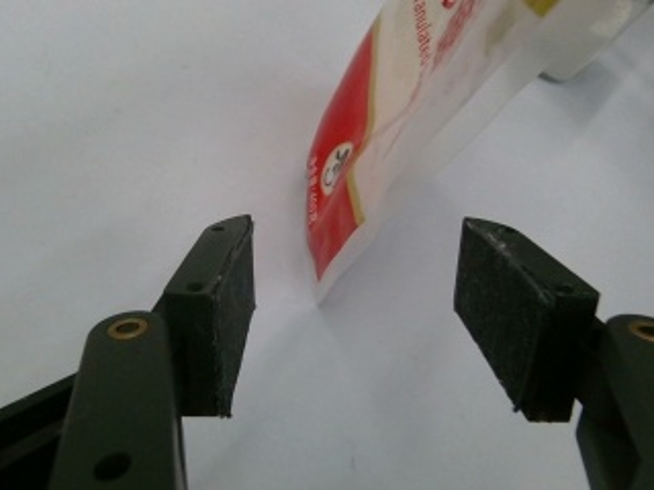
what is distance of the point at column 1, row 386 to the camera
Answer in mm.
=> Estimated at 141 mm.
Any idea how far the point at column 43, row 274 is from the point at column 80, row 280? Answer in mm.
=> The distance is about 13 mm.
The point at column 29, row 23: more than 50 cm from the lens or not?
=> No
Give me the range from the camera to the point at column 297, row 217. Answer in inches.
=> Roughly 7.9 in.
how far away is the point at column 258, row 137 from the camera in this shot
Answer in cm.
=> Depth: 21.4 cm.
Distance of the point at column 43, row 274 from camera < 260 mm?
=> Yes
